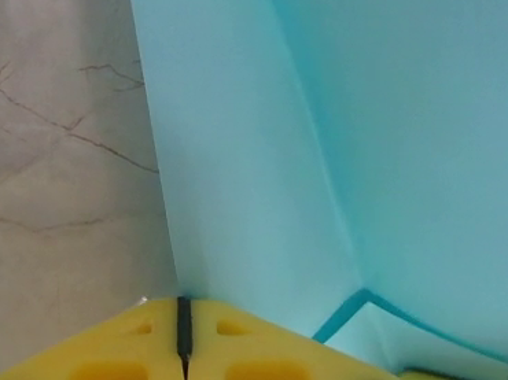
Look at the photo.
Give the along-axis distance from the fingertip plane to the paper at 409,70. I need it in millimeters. 16 millimeters
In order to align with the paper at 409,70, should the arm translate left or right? Right
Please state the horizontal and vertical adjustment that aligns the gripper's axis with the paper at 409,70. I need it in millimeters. Right 37 millimeters and up 42 millimeters
